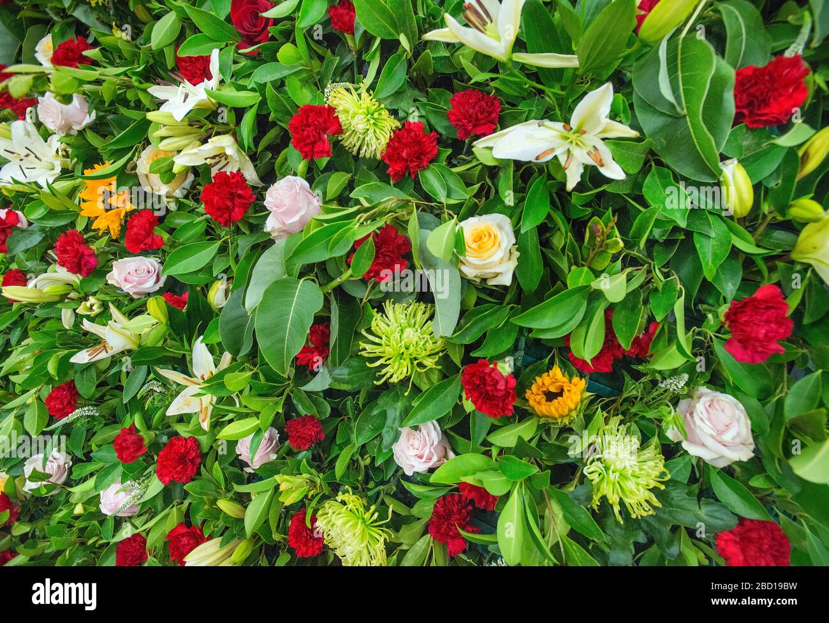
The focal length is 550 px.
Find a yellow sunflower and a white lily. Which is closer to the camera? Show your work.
Yellow sunflower: at (104, 202), depth ≈ 67.2 cm
White lily: at (566, 138), depth ≈ 45.5 cm
Comparison: 45.5 < 67.2
Answer: white lily
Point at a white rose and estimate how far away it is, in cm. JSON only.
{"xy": [715, 428], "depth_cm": 47.6}
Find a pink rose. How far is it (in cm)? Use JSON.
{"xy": [422, 449], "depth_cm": 55.3}
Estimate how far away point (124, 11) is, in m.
0.636
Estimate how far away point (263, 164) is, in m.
0.606
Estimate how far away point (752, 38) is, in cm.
43.6
